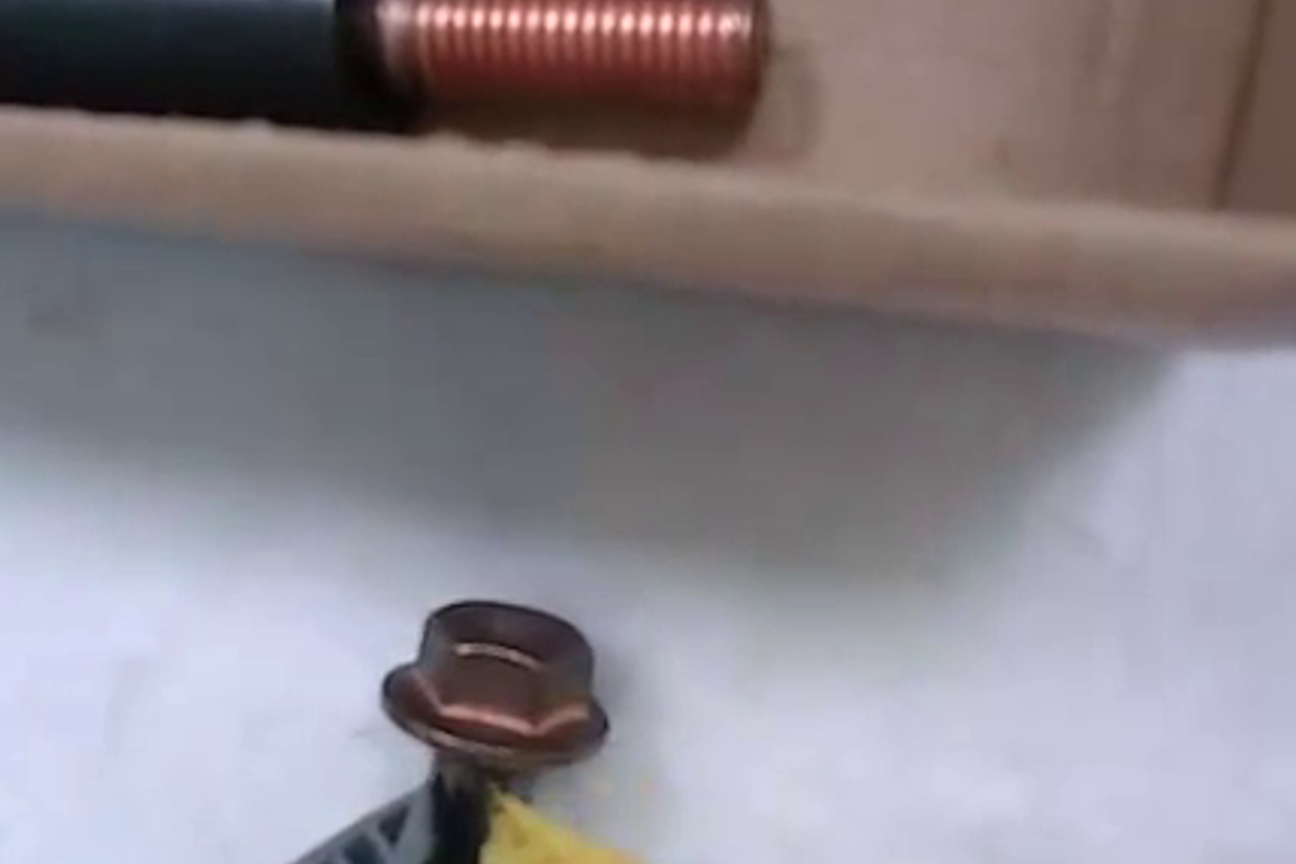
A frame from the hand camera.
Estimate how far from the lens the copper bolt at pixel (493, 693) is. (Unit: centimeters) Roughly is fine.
11
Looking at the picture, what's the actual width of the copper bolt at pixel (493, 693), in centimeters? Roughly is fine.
2
